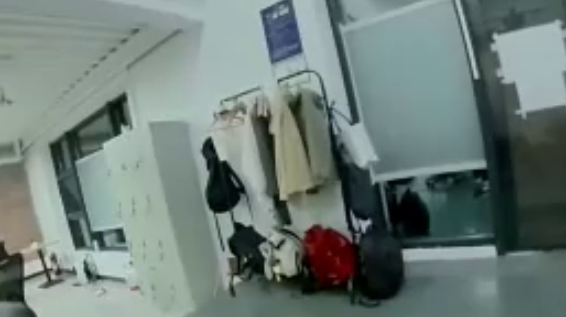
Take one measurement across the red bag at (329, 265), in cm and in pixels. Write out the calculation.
Physical span ≈ 38.2 cm
Endpoints: (329, 230), (329, 287)
Span in the image = 287 - 230 = 57 px
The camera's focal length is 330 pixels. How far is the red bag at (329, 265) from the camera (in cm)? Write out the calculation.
Depth = focal length × physical span / span in the image = 330 × 38.2 / 57 = 221.2 cm
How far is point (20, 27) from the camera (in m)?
2.25
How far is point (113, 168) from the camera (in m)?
3.22
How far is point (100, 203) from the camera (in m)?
5.16
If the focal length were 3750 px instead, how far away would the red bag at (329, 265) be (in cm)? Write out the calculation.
Depth = focal length × physical span / span in the image = 3750 × 38.2 / 57 = 2513.2 cm
